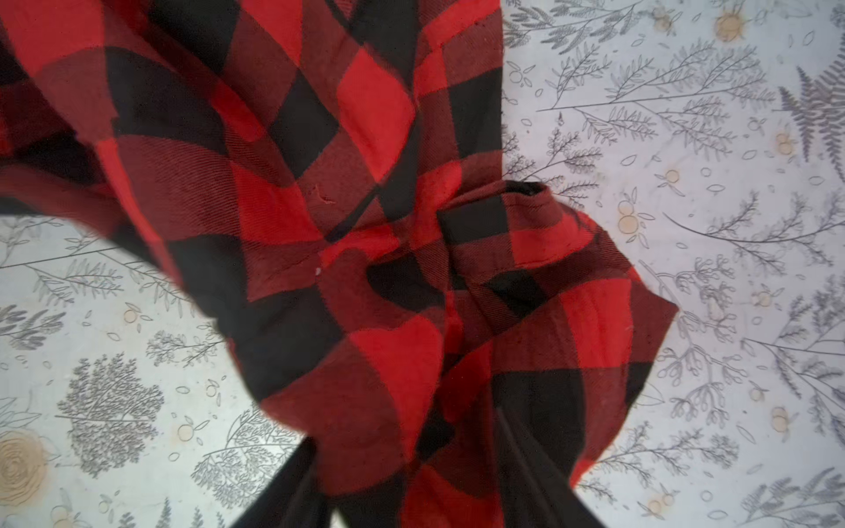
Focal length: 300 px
**Question:** how far is the hand from the cloth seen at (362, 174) at the finger tips
(Unit: inches) Tell me briefly.
**Answer:** About 4.1 inches straight-line.

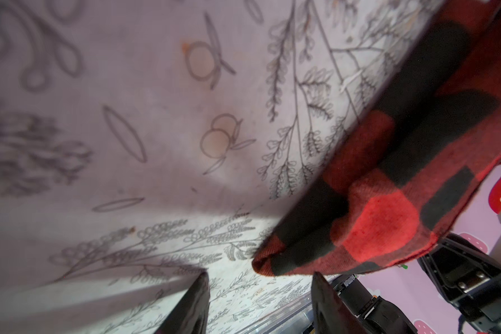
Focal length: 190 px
**Question:** how far is the hand from the plaid cloth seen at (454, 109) at the finger tips
(Unit: inches) Tell me briefly.
**Answer:** About 4.2 inches straight-line.

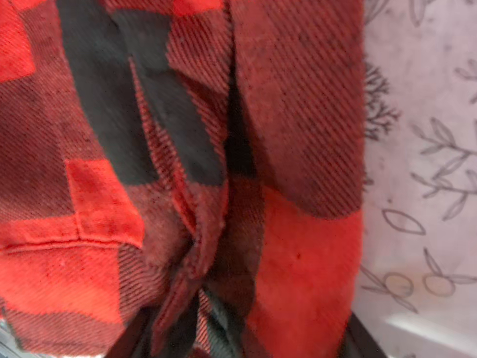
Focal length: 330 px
**Question:** how far is the hand from the plaid cloth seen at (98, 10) at the finger tips
(Unit: inches) Tell me briefly.
**Answer:** About 3.3 inches straight-line.

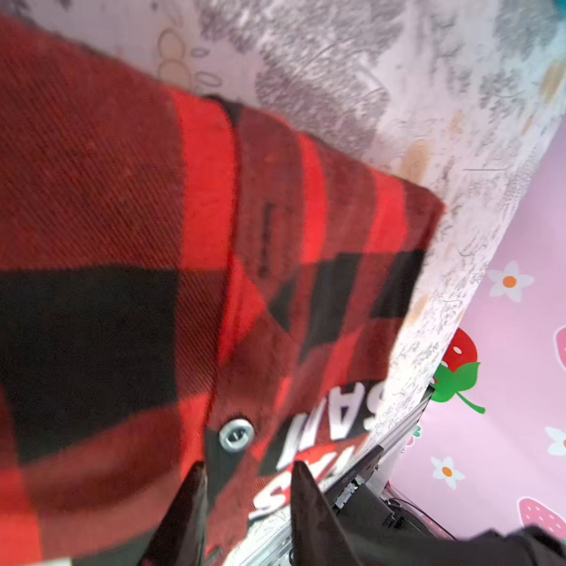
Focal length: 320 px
**Question:** how far is the hand from the plaid cloth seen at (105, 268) at the finger tips
(Unit: inches) Tell me briefly.
**Answer:** About 2.7 inches straight-line.

